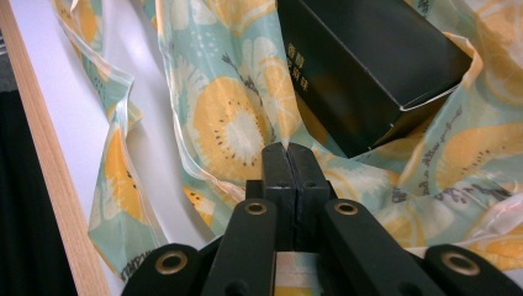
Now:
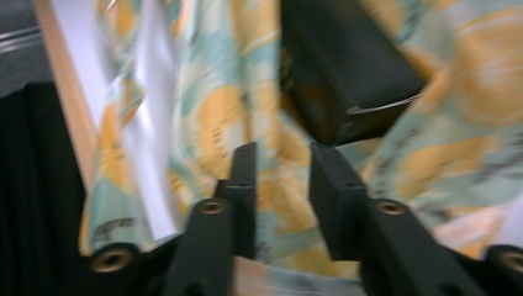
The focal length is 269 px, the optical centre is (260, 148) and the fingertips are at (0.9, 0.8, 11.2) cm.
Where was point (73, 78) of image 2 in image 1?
[35, 90]
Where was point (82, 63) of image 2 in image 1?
[44, 72]
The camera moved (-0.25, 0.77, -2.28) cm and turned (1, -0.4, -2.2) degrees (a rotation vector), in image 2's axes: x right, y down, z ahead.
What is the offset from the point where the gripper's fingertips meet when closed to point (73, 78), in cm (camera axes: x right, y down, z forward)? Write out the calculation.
Same point in image 1: (35, 90)
Lens distortion: small
With the camera's turn undone = (35, 90) rotated by (-1, 0.4, 2.2) degrees = (41, 87)
Shift in x = 41 - 73 = -32 px
Pixels from centre = 41 - 260 = -219 px
Depth = (focal length * move right - pixels from centre * move ahead) / shift = (269 * (-0.25) - (-219) * (-2.28)) / (-32) = (-67.25 - 499.32) / (-32) = -566.57 / (-32) = 17.7 cm
Right of the camera ~ -12.5 cm
Down from the camera ~ -4.7 cm
Offset = (right, down, depth) - fingertips = (-12.5, -4.7, 17.7) - (0.9, 0.8, 11.2) = (-13.4, -5.5, 6.5) cm
Between the fingers? no
